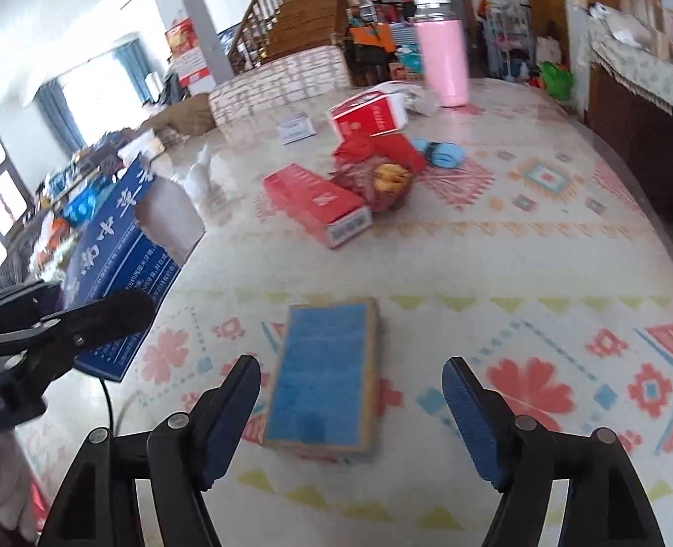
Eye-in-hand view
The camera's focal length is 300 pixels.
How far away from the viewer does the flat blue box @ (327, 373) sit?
14.5 cm.
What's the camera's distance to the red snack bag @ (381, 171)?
22.9 cm.
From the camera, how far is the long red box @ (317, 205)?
24.1 cm.
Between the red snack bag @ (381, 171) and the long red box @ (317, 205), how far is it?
5.9 cm.
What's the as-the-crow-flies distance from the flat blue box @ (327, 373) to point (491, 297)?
10.7 cm.
